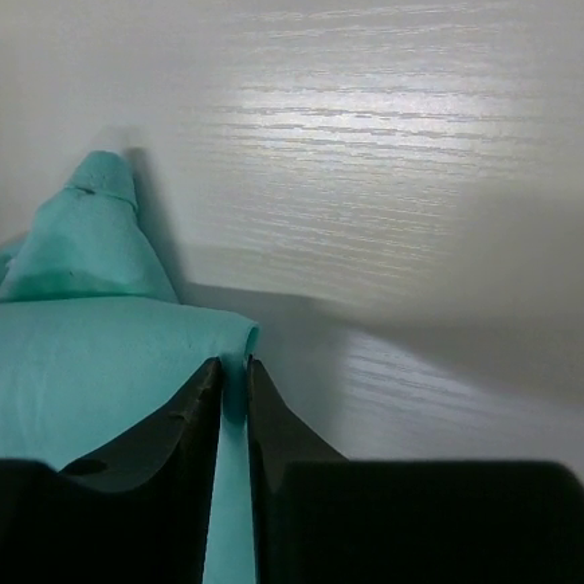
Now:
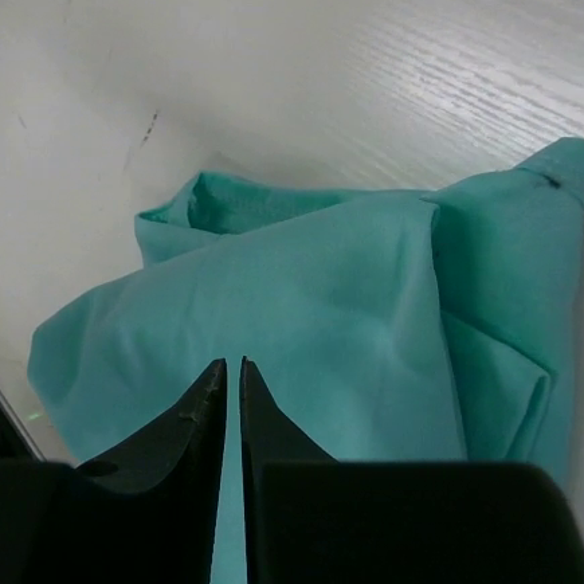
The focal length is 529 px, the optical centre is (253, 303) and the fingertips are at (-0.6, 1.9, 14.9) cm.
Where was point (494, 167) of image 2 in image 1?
[48, 195]
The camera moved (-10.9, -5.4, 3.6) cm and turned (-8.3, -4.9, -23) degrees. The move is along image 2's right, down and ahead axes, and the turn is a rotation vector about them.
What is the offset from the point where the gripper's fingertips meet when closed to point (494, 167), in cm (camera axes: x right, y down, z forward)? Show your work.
Same point in image 1: (48, 195)
Lens distortion: small
With the camera's turn undone = (48, 195) rotated by (8.3, 4.9, 23) degrees = (163, 52)
Shift in x = 163 − 494 = -331 px
Pixels from centre = 163 − 253 = -90 px
Depth = (focal length × move right − pixels from centre × move ahead) / shift = (529 × (-10.9) − (-90) × 3.6) / (-331) = (-5766.1 − (-324)) / (-331) = -5442.1 / (-331) = 16.4 cm
Right of the camera = (x − centre x) × depth / focal length = (494 − 253) × 16.4 / 529 = 7.5 cm
Down from the camera = (y − centre y) × depth / focal length = (167 − 303) × 16.4 / 529 = -4.2 cm
From the fingertips = (right, down, depth) − fingertips = (7.5, -4.2, 16.4) − (-0.6, 1.9, 14.9) = (8.1, -6.1, 1.5) cm
Between the fingers? no
